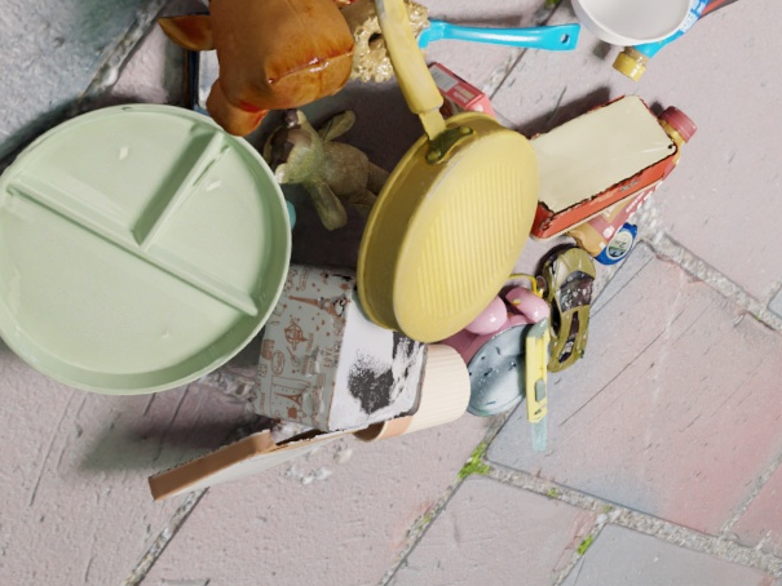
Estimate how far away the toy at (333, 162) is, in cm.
100.5
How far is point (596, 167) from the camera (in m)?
1.112
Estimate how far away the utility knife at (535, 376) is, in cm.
125.7
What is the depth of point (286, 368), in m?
0.965
